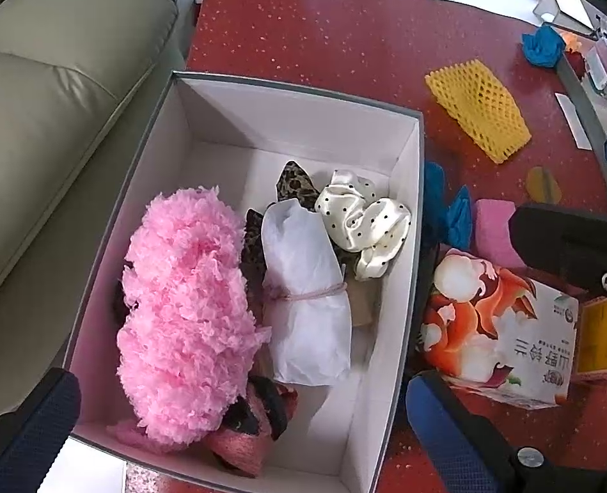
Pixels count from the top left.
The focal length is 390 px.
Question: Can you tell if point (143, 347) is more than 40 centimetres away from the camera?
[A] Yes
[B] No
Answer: B

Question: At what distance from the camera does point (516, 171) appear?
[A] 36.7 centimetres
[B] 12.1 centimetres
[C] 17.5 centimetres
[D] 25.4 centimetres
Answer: A

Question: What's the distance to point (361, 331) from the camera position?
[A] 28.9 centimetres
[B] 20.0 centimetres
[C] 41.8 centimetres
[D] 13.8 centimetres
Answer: A

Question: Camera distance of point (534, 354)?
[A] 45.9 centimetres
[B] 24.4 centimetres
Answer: B

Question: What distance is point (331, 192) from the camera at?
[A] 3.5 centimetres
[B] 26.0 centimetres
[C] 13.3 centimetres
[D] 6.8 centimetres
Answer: B

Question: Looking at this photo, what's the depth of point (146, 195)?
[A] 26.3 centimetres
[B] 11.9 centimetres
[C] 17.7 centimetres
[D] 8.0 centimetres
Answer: A

